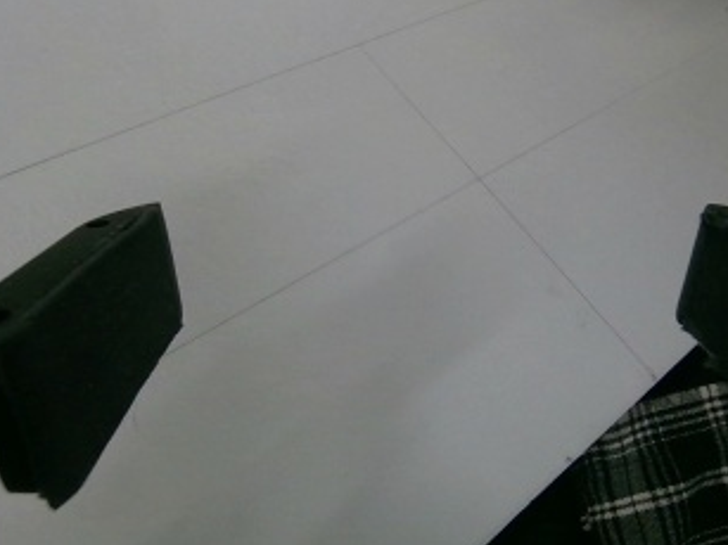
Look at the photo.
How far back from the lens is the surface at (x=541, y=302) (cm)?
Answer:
19.8 centimeters.
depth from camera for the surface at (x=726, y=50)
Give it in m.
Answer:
0.287 meters.
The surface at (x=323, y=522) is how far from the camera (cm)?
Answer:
15.5 centimeters.
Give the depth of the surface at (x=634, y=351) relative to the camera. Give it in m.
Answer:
0.193 meters.
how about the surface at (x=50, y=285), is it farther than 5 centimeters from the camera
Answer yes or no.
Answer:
Yes.
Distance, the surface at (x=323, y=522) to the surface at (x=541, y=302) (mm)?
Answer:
112 millimeters.
